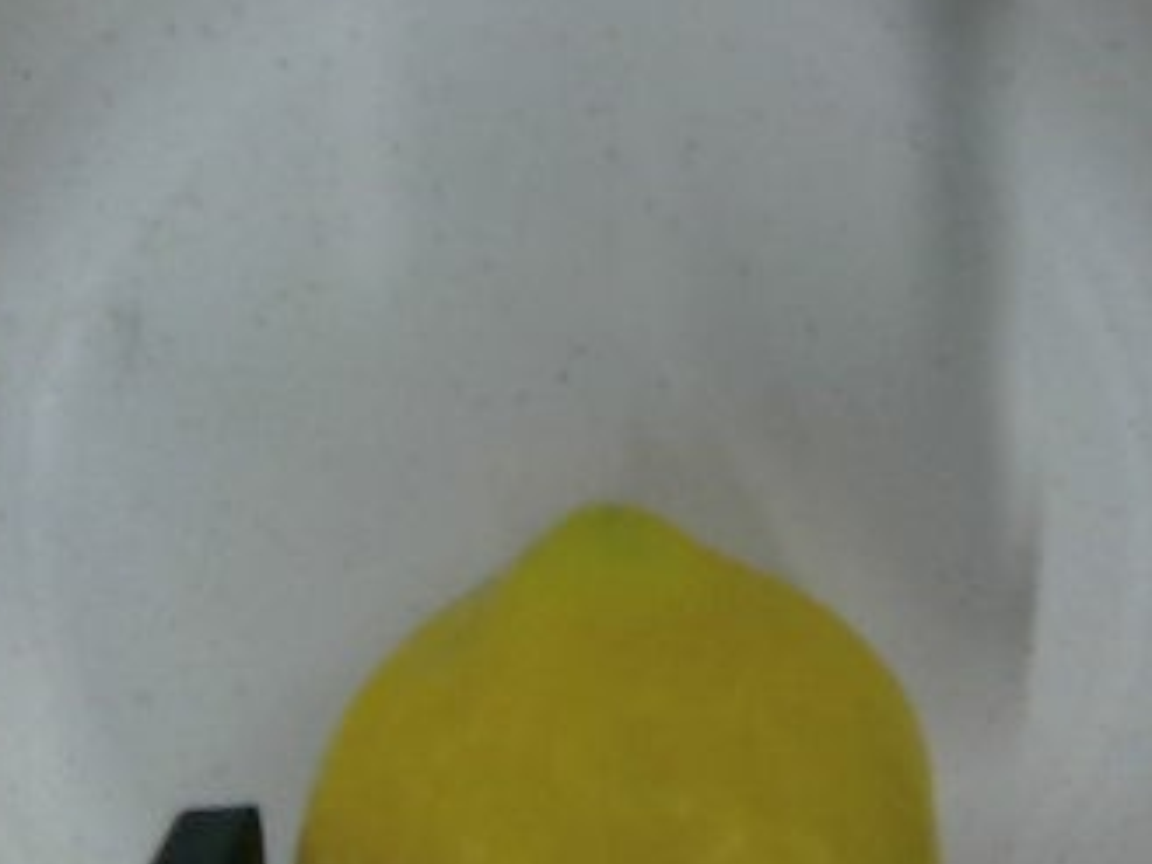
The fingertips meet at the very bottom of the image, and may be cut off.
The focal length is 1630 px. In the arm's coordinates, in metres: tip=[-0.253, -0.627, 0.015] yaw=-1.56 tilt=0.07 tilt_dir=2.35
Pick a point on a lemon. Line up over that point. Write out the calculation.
Lemon: pixel (618, 844)
Going straight down, the gripper lands at: (748, 783)
Gap right in the picture ≈ -0.011 m
Gap up in the picture ≈ 0.022 m, after correcting for the viewing angle (in raw pixels, the point is below the landing spot)
Picture right, in the arm's axes = (cos(yaw), sin(yaw)) = (cos(-1.56), sin(-1.56)) = (0.011, -1.000)
Picture up, in the arm's axes = (-sin(yaw), cos(yaw)) = (1.000, 0.011)
Move = gap right * picture right + gap up * picture up = -0.011 * (0.011, -1.000) + 0.022 * (1.000, 0.011) = (0.022, 0.011) m
Goal = tip + move = (-0.253, -0.627) + (0.022, 0.011) = (-0.231, -0.616) m
Distance to move = sqrt(0.022^2 + 0.011^2) = 0.025 m
Already lined up (within 0.02 m)? 0.025 >= 0.02, so no
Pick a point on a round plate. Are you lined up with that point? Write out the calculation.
Round plate: pixel (456, 12)
Going straight down, the gripper lands at: (748, 783)
Gap right in the picture ≈ -0.027 m
Gap up in the picture ≈ 0.081 m
Picture right, in the arm's axes = (cos(yaw), sin(yaw)) = (cos(-1.56), sin(-1.56)) = (0.011, -1.000)
Picture up, in the arm's axes = (-sin(yaw), cos(yaw)) = (1.000, 0.011)
Move = gap right * picture right + gap up * picture up = -0.027 * (0.011, -1.000) + 0.081 * (1.000, 0.011) = (0.081, 0.028) m
Goal = tip + move = (-0.253, -0.627) + (0.081, 0.028) = (-0.172, -0.599) m
Distance to move = sqrt(0.081^2 + 0.028^2) = 0.086 m
Lined up (within 0.02 m)? 0.086 >= 0.02, so no
